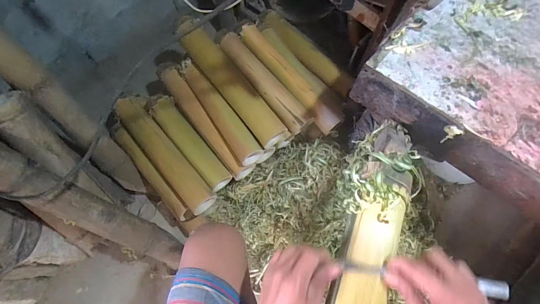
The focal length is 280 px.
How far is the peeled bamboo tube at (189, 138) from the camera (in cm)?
81.9
